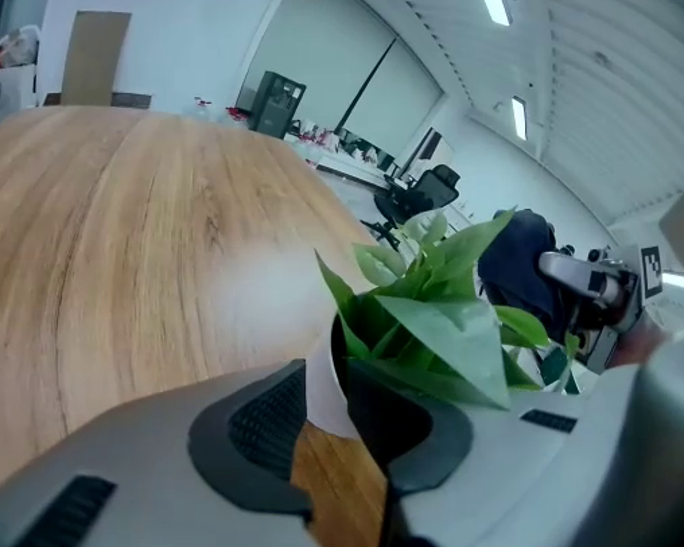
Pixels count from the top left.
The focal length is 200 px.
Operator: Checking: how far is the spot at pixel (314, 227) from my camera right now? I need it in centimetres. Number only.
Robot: 40.1
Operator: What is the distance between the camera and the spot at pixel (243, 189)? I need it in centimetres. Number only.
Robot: 35.7
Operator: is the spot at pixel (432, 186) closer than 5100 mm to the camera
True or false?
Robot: true
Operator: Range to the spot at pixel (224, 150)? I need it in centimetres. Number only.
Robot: 42.8
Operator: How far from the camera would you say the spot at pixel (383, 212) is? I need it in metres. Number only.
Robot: 2.078
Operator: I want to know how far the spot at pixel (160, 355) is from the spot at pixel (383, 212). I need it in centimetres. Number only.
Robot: 215.9
